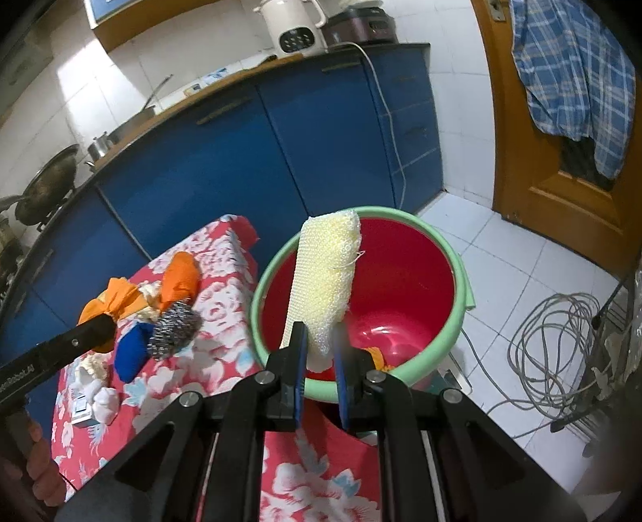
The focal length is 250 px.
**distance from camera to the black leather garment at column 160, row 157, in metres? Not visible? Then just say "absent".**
absent

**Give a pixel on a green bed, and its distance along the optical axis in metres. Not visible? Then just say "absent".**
absent

**What's the distance from my viewpoint to the pale yellow sponge, in metres? Not visible? Then just say "absent".**
0.122 m

**What's nearer the camera in this picture, the spot at pixel column 528, row 265 or the spot at pixel column 341, row 308?**
the spot at pixel column 341, row 308

**Locate a steel scourer and estimate the distance from the camera (metres). Not visible? Then just say "absent".**
column 174, row 325, 0.232 m

**Would you say the bucket at column 459, row 280 or the spot at pixel column 126, row 220 is farther from the camera? Not visible? Then just say "absent".**
the spot at pixel column 126, row 220

